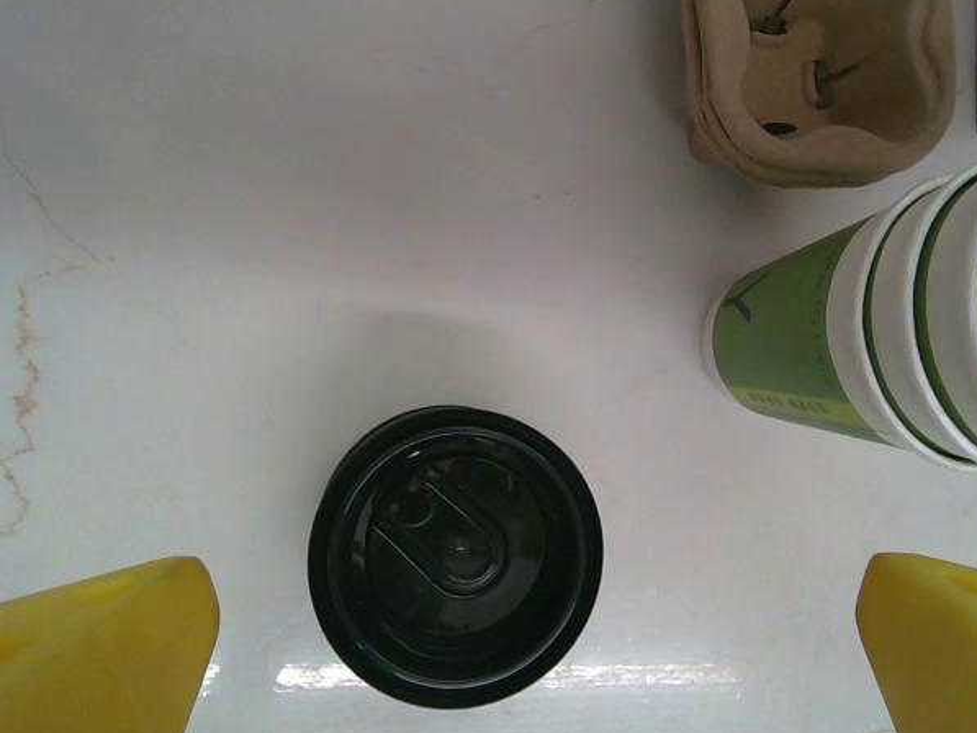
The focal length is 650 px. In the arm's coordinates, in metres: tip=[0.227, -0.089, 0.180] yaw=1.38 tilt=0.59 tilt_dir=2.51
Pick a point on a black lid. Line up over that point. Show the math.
Black lid: at (455, 555)
Spot straight below the gripper: (432, 486)
Error right in the image ~ 0.009 m
Error up in the image ~ -0.024 m
Image right, in the arm's axes = (cos(yaw), sin(yaw)) = (cos(1.38), sin(1.38)) = (0.190, 0.982)
Image up, in the arm's axes = (-sin(yaw), cos(yaw)) = (-0.982, 0.190)
Move = error right * image right + error up * image up = 0.009 * (0.190, 0.982) + (-0.024) * (-0.982, 0.190) = (0.025, 0.004) m
Goal = tip + move = (0.227, -0.089) + (0.025, 0.004) = (0.252, -0.085) m
Distance to move = sqrt(0.025**2 + 0.004**2) = 0.025 m
Lined up already (within 0.02 m)? 0.025 >= 0.02, so no
